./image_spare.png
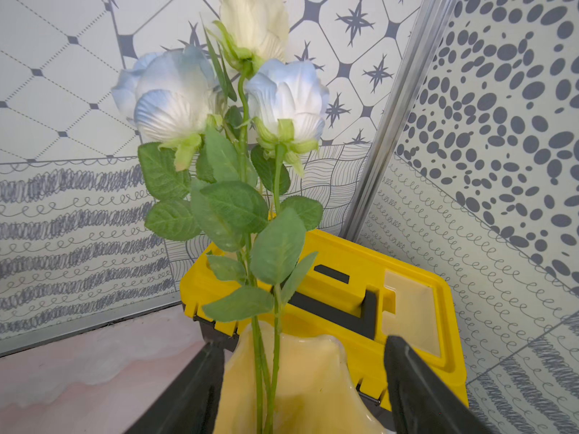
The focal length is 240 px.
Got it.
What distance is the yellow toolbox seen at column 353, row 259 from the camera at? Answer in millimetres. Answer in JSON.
{"result_mm": 353}
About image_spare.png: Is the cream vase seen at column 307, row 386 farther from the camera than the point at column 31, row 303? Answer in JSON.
{"result": false}
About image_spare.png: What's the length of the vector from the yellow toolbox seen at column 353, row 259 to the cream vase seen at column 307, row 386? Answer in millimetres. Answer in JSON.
{"result_mm": 168}
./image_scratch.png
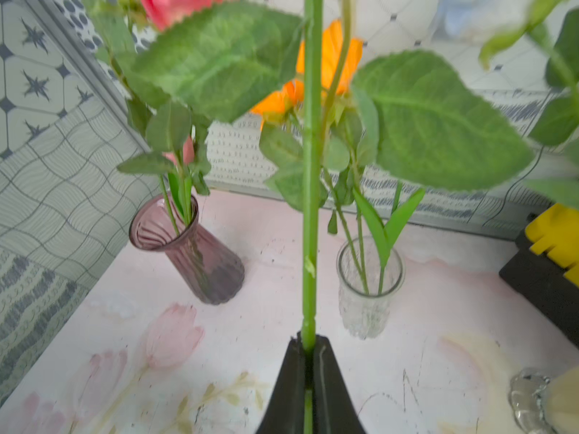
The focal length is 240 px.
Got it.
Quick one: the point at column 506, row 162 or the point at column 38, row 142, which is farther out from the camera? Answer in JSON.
{"result": "point at column 38, row 142"}
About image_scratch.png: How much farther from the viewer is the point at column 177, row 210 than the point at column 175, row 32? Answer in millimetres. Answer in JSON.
{"result_mm": 300}
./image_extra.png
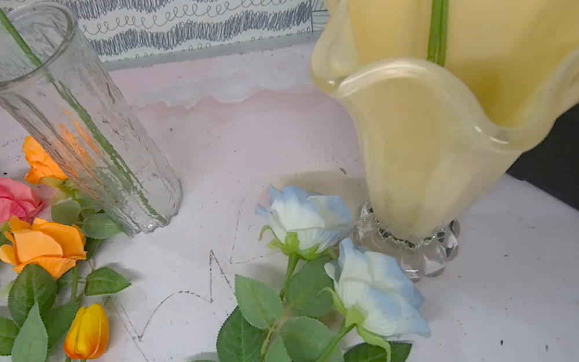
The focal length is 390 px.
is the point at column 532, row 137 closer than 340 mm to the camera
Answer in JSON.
{"result": true}
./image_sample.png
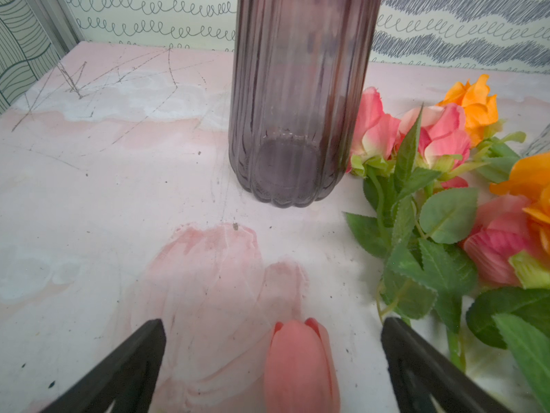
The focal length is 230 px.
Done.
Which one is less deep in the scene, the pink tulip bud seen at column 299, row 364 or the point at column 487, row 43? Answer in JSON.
{"result": "pink tulip bud seen at column 299, row 364"}
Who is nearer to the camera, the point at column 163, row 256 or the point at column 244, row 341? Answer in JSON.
{"result": "point at column 244, row 341"}
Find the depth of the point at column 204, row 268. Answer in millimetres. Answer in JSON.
{"result_mm": 162}
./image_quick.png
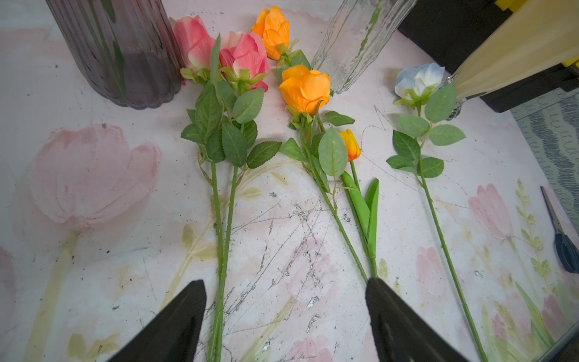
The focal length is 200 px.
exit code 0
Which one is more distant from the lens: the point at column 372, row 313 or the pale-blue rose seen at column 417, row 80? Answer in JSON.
{"result": "pale-blue rose seen at column 417, row 80"}
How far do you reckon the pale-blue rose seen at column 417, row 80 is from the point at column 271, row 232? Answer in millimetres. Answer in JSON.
{"result_mm": 344}
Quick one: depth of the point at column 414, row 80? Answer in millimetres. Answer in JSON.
{"result_mm": 352}
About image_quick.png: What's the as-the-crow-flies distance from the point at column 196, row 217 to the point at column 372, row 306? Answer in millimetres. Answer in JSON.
{"result_mm": 199}
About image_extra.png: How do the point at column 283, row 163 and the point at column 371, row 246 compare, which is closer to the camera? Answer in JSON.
{"result": "point at column 371, row 246"}
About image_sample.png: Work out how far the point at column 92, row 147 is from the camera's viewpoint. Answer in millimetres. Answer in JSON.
{"result_mm": 217}
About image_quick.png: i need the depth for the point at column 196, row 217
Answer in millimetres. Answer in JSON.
{"result_mm": 231}
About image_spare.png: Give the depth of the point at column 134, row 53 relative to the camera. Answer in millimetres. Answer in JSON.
{"result_mm": 254}
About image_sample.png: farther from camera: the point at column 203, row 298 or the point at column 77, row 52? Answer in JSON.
{"result": "point at column 77, row 52"}
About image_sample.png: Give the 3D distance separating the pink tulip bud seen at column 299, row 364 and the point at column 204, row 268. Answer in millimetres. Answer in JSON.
{"result_mm": 85}
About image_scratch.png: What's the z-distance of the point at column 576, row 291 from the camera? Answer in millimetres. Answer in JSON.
{"result_mm": 286}
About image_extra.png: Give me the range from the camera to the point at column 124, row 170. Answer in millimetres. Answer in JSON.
{"result_mm": 328}
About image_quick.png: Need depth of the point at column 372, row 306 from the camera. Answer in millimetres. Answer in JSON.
{"result_mm": 91}
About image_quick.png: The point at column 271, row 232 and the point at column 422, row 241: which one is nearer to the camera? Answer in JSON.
{"result": "point at column 271, row 232"}
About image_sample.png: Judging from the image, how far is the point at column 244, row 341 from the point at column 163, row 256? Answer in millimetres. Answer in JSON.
{"result_mm": 79}
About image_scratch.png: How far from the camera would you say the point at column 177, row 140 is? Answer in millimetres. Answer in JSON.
{"result_mm": 235}
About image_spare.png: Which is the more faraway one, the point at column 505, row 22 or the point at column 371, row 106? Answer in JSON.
{"result": "point at column 371, row 106"}
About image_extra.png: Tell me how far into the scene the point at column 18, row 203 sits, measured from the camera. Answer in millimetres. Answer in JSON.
{"result_mm": 400}
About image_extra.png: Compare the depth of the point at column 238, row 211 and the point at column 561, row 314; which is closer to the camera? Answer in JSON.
{"result": "point at column 561, row 314"}
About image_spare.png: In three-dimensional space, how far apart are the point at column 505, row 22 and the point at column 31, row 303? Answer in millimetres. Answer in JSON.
{"result_mm": 732}
